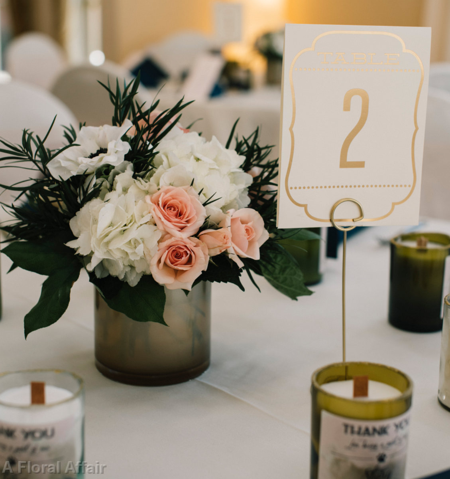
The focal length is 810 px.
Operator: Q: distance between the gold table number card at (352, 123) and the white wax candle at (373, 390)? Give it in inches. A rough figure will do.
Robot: Approximately 9 in.
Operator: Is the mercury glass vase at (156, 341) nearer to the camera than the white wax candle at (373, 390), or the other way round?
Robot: The white wax candle, it seems.
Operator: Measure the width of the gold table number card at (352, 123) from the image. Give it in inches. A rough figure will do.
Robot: My estimate is 5 in.
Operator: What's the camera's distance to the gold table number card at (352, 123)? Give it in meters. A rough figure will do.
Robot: 0.68 m or so.
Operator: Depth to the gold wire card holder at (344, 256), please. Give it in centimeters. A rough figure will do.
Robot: The gold wire card holder at (344, 256) sits about 71 cm away.
